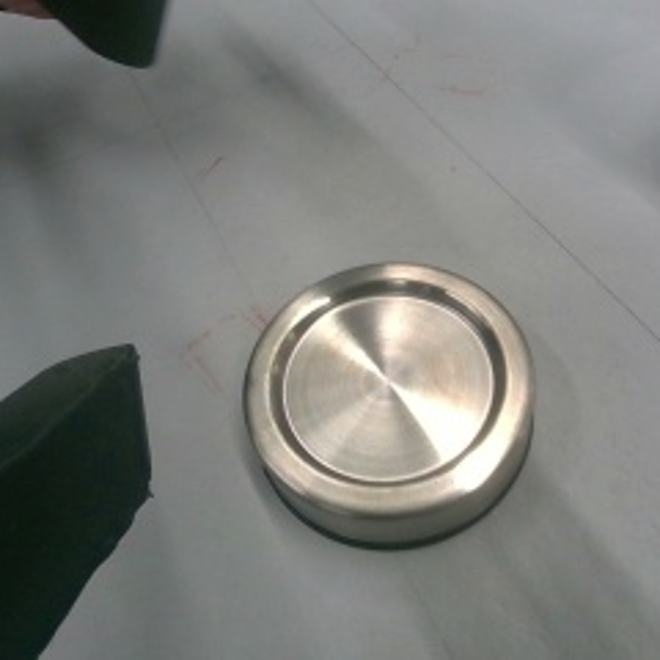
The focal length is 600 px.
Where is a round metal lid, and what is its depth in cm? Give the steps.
Position in the image: (389, 375)
Edges: (246, 404), (532, 404)
Size in pixels = 532 − 246 = 286 px
True size ≈ 6.8 cm
Depth = focal length × true size ÷ size in pixels = 600 × 6.8 ÷ 286 = 14.3 cm
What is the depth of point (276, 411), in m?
0.145
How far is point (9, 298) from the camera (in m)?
0.200
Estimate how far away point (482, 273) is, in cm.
18.5
